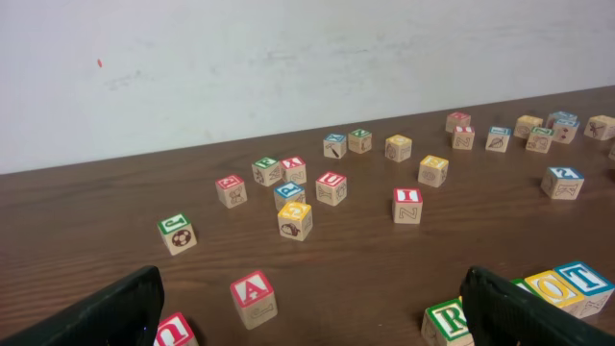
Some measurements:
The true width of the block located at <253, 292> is 3.3 cm.
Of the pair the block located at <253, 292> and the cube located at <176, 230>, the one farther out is the cube.
